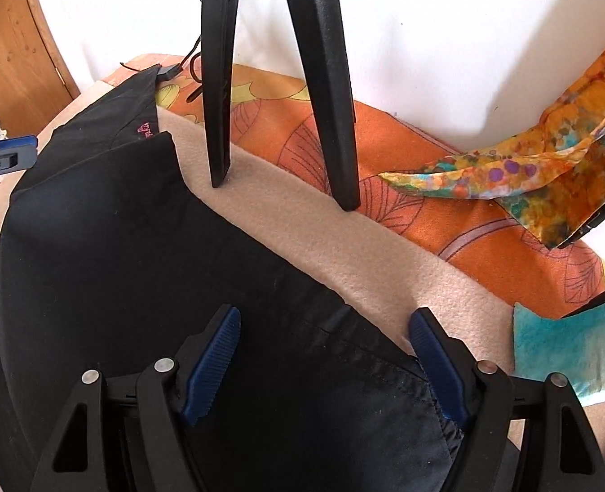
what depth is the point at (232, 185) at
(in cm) The point at (232, 185) sits about 15.5 cm away.
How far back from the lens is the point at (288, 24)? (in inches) Roughly 6.6 in from the viewpoint.
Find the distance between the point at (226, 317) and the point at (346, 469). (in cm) 7.4 cm or so.
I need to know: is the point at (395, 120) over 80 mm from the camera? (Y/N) Y
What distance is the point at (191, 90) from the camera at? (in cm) Roughly 22.5 cm from the viewpoint.
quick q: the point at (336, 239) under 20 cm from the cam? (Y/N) Y
